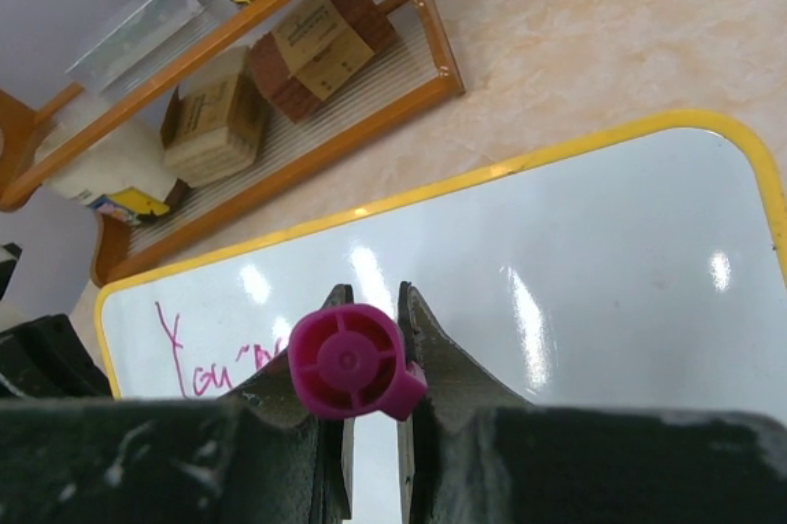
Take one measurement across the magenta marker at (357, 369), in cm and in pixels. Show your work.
Physical size ≈ 1.5 cm
Edges: (356, 416), (359, 305)
Apparent size = sqrt((359 - 356)^2 + (416 - 305)^2) = 111 px
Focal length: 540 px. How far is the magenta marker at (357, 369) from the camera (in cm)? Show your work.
Depth = focal length * physical size / apparent size = 540 * 1.5 / 111 = 7.3 cm
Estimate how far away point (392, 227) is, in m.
0.22
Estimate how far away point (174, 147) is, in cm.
60.1
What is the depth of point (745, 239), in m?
0.16
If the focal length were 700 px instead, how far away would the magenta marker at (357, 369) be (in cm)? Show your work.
Depth = focal length * physical size / apparent size = 700 * 1.5 / 111 = 9.5 cm
